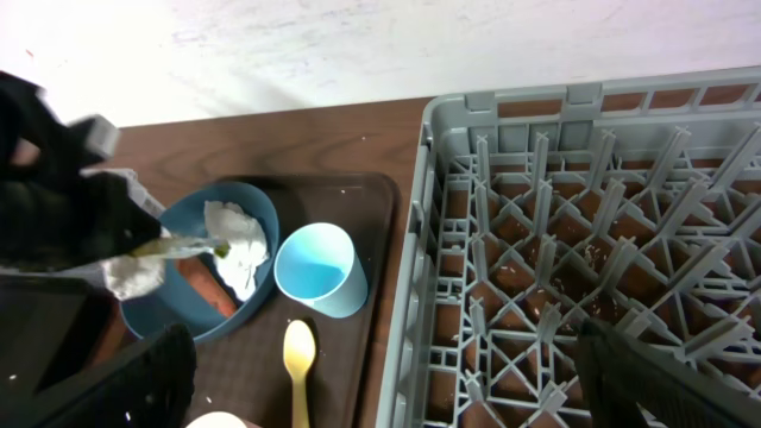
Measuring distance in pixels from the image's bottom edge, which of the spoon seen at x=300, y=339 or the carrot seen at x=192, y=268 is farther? the carrot
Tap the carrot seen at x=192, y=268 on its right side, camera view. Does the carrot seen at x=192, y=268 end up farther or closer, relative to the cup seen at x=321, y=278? farther
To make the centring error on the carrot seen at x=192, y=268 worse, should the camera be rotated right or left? right
